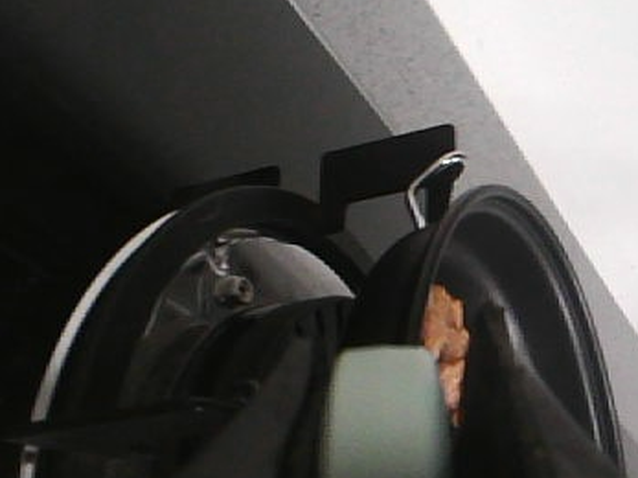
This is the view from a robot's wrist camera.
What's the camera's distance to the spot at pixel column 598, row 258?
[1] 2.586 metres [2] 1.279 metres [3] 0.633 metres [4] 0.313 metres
3
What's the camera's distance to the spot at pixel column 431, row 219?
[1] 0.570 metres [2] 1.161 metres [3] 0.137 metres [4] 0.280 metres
4
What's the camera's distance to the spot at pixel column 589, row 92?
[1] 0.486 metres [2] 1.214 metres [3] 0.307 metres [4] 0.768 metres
1
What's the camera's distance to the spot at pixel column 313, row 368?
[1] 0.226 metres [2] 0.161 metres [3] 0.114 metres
3
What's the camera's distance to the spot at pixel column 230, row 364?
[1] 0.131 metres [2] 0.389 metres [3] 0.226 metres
3
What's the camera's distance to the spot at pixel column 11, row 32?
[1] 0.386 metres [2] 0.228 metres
2
